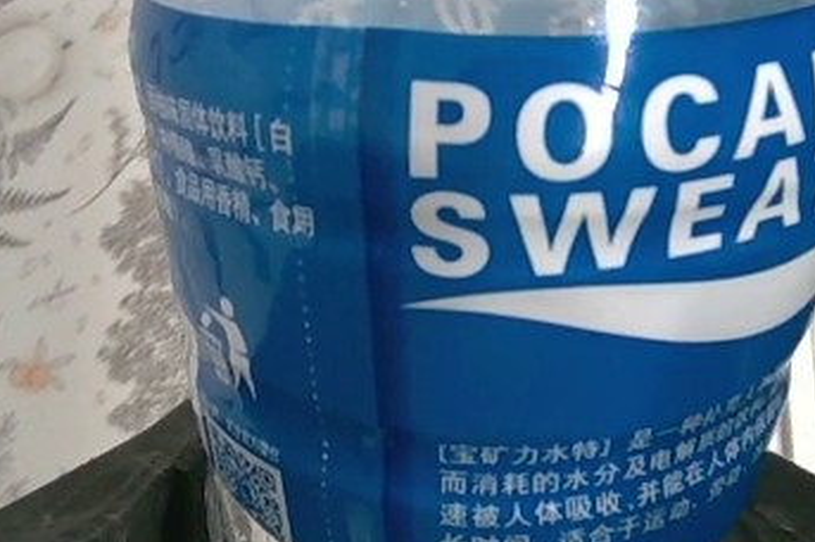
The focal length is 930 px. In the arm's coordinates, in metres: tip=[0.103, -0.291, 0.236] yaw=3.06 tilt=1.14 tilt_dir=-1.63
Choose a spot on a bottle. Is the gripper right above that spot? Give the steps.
Bottle: at (504, 51)
Where the gripper would land: (452, 383)
Error right in the picture ≈ 0.010 m
Error up in the picture ≈ 0.006 m
Picture right, in the arm's axes = (cos(yaw), sin(yaw)) = (cos(3.06), sin(3.06)) = (-0.997, 0.082)
Picture up, in the arm's axes = (-sin(yaw), cos(yaw)) = (-0.082, -0.997)
Move = error right * picture right + error up * picture up = 0.010 * (-0.997, 0.082) + 0.006 * (-0.082, -0.997) = (-0.010, -0.005) m
New position = tip + move = (0.103, -0.291) + (-0.010, -0.005) = (0.093, -0.296) m
Distance to move = sqrt((-0.010)^2 + (-0.005)^2) = 0.011 m
Lined up (within 0.02 m)? 0.011 < 0.02, so yes
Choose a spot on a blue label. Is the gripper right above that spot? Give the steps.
Blue label: at (497, 281)
Where the gripper would land: (452, 383)
Error right in the picture ≈ 0.010 m
Error up in the picture ≈ -0.006 m, after correcting for the viewing angle (in raw pixels, the point is above the landing spot)
Picture right, in the arm's axes = (cos(yaw), sin(yaw)) = (cos(3.06), sin(3.06)) = (-0.997, 0.082)
Picture up, in the arm's axes = (-sin(yaw), cos(yaw)) = (-0.082, -0.997)
Move = error right * picture right + error up * picture up = 0.010 * (-0.997, 0.082) + (-0.006) * (-0.082, -0.997) = (-0.009, 0.007) m
New position = tip + move = (0.103, -0.291) + (-0.009, 0.007) = (0.094, -0.284) m
Distance to move = sqrt((-0.009)^2 + 0.007^2) = 0.011 m
Lined up (within 0.02 m)? 0.011 < 0.02, so yes
